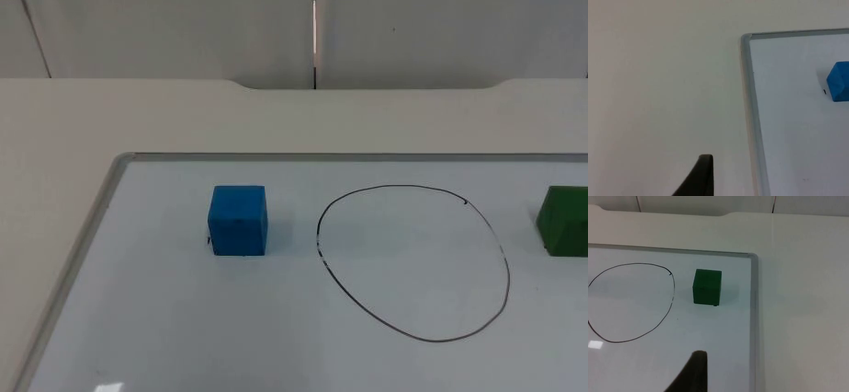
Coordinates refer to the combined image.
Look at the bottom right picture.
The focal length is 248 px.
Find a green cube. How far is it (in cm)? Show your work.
Position in the image: (706, 287)
Edges: (705, 304), (708, 270)
Size in the image = √((708 − 705)² + (304 − 270)²) = 34 px
Physical size ≈ 6.6 cm
Depth = focal length × physical size / size in the image = 248 × 6.6 / 34 = 48.1 cm
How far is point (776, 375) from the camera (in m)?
0.394
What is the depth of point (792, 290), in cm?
51.9
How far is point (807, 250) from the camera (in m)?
0.610
